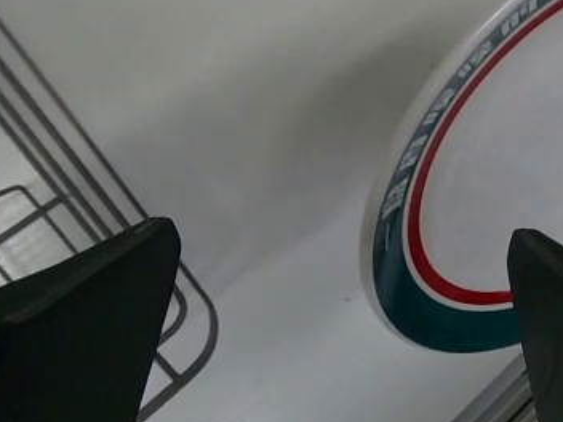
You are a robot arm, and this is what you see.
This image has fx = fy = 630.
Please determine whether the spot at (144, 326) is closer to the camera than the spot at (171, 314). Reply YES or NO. YES
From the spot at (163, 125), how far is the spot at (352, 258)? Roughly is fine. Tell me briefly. About 13cm.
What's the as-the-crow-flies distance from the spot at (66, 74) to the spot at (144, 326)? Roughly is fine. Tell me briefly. roughly 23cm
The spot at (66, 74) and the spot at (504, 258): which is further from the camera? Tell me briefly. That's the spot at (66, 74).
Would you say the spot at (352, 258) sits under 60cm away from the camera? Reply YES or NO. YES
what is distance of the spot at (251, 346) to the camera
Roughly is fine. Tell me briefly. The spot at (251, 346) sits about 37cm away.
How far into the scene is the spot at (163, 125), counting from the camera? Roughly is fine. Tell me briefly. Looks like 35cm.
